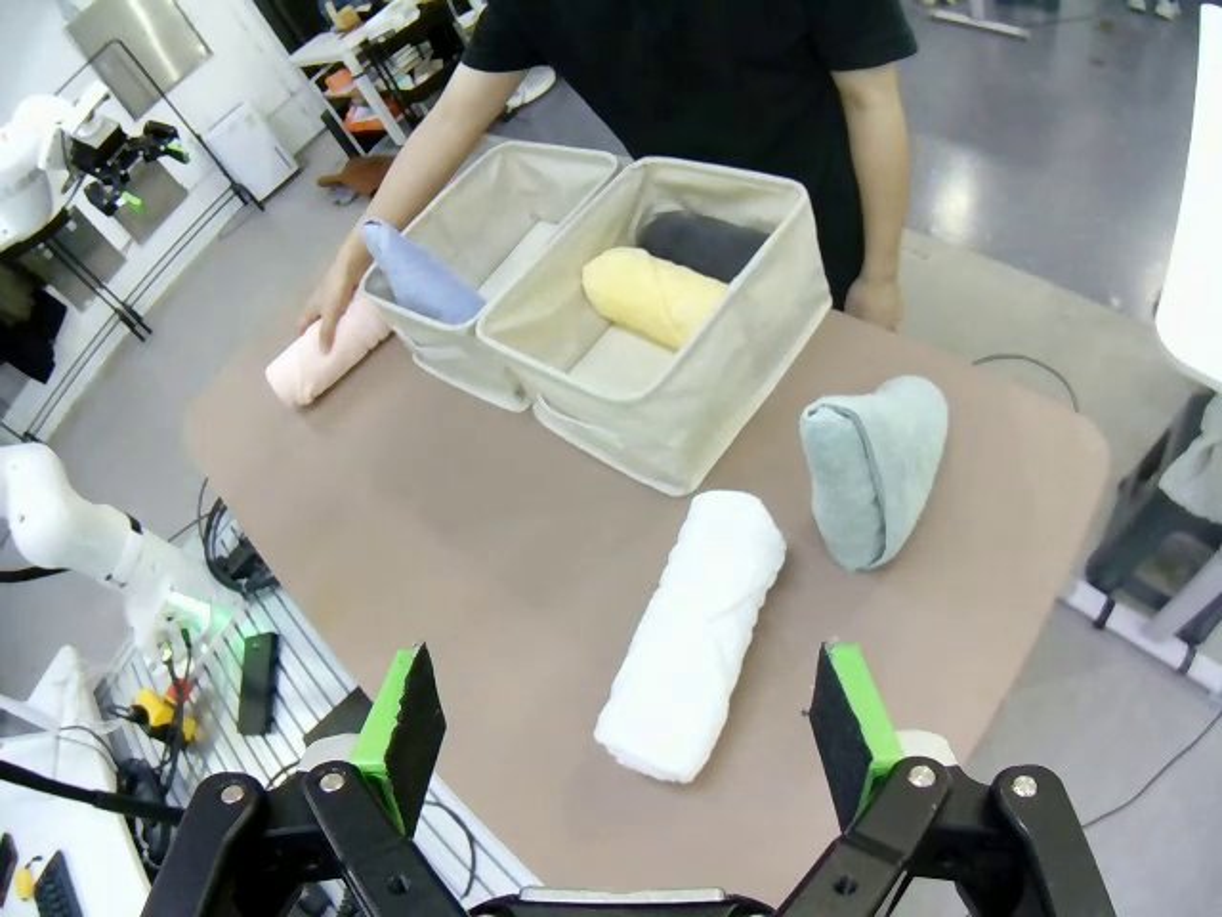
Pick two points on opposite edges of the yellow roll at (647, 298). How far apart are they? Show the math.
True size ≈ 7.8 cm
Endpoints: (634, 329), (663, 260)
Apparent size = √((663 - 634)² + (329 - 260)²) = 75 px
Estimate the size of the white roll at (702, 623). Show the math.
True size ≈ 21.7 cm
Endpoints: (639, 770), (757, 500)
Apparent size = √((757 - 639)² + (770 - 500)²) = 295 px
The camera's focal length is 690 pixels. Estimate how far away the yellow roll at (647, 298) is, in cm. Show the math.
Depth = focal length × true size / apparent size = 690 × 7.8 / 75 = 71.8 cm
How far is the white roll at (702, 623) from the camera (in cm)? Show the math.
Depth = focal length × true size / apparent size = 690 × 21.7 / 295 = 50.8 cm
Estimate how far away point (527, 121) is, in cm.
295.6
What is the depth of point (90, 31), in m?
2.475
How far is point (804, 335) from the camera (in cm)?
66.1
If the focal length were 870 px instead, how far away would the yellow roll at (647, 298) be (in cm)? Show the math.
Depth = focal length × true size / apparent size = 870 × 7.8 / 75 = 90.5 cm
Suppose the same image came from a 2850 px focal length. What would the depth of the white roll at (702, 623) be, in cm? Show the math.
Depth = focal length × true size / apparent size = 2850 × 21.7 / 295 = 209.6 cm
